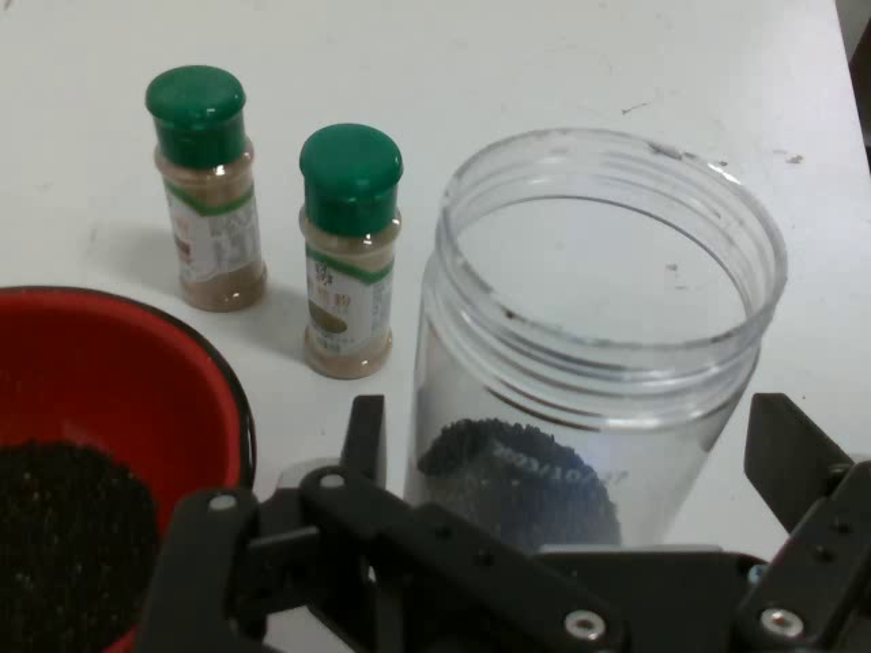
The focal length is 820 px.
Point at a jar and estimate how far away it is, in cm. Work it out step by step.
Location: (609, 400)
Edge pixels: (423, 283), (737, 400)
Apparent size = √((737 − 423)² + (400 − 283)²) = 335 px
True size ≈ 6.0 cm
Distance = focal length × true size ÷ apparent size = 820 × 6.0 ÷ 335 = 14.7 cm
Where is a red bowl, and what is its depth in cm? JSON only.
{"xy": [104, 373], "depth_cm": 29.6}
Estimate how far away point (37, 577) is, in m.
0.27
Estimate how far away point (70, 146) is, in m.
0.45
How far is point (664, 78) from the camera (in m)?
0.55
